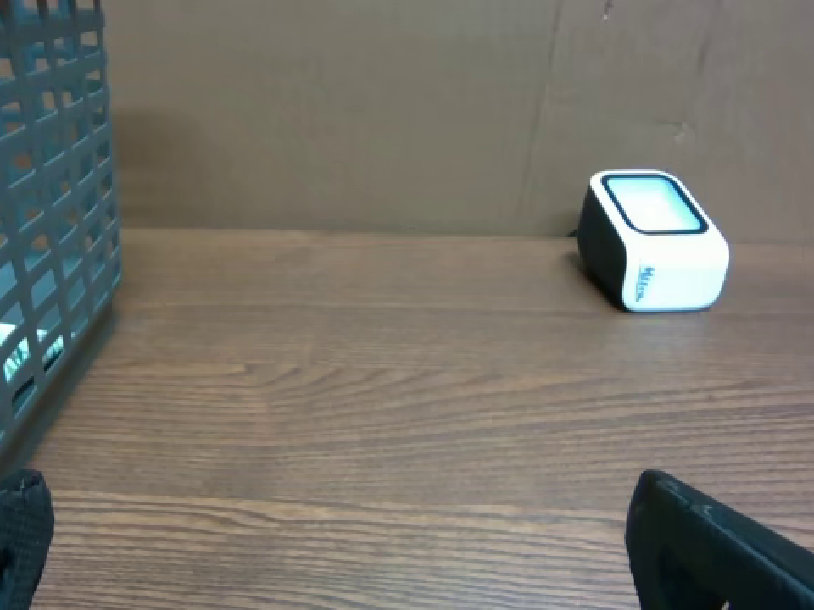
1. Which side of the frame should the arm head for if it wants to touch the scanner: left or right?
Right
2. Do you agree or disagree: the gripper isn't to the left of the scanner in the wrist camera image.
Disagree
